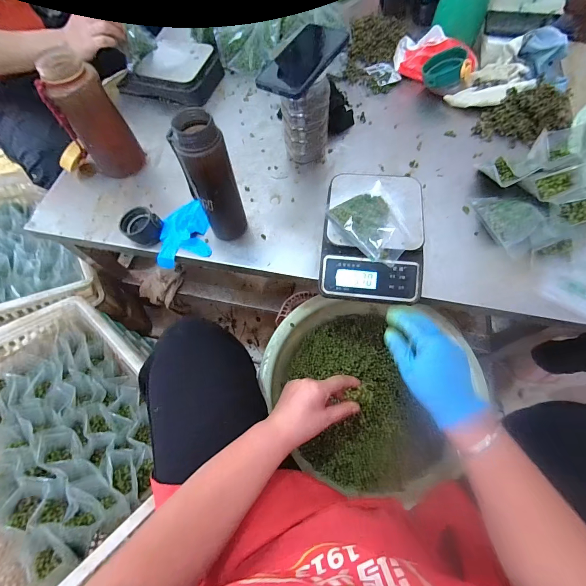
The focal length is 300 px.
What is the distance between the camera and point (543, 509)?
0.28 metres

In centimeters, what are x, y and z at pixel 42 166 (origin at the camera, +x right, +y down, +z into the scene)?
(-54.6, -27.6, 66.0)

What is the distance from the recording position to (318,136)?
0.55m

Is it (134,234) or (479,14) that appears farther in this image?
(479,14)

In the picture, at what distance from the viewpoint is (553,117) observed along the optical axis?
57.0cm

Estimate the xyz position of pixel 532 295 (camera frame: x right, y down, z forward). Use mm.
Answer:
(362, 3, 460)

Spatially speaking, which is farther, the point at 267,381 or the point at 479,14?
the point at 479,14

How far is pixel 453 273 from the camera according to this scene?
0.48 meters

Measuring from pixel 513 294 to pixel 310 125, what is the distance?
428 millimetres

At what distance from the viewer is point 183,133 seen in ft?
1.21

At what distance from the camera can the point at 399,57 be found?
670 millimetres

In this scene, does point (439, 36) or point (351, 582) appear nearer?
point (351, 582)

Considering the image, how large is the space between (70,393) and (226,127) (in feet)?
2.01

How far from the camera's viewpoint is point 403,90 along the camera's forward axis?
2.203 feet

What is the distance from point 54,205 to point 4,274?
0.923 feet

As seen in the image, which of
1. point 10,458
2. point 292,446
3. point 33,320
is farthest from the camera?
point 33,320

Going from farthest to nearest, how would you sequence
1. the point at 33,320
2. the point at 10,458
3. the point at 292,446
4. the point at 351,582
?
the point at 33,320
the point at 10,458
the point at 292,446
the point at 351,582

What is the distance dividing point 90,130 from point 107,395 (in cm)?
49.5

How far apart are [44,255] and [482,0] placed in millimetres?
1135

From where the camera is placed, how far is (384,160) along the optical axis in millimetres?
593

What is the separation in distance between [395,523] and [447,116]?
2.410 feet

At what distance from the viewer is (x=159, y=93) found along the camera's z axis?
0.69m

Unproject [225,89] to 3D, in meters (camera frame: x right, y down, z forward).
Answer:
(-0.158, -0.480, 0.717)
